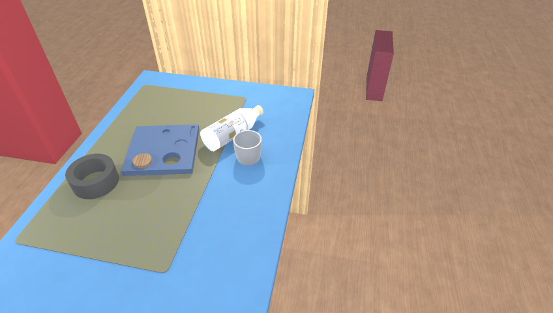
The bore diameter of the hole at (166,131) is 2 centimetres.
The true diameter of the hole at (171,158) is 5 centimetres.
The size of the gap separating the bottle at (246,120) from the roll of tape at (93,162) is 23 centimetres.
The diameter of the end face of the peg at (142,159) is 5 centimetres.
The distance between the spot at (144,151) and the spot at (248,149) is 29 centimetres.
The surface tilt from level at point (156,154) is 0°.
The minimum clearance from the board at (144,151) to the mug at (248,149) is 11 centimetres.
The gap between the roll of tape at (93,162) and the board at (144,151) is 1 centimetre.
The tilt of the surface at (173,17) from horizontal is 90°.
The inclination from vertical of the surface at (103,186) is 0°.
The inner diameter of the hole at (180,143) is 4 centimetres.
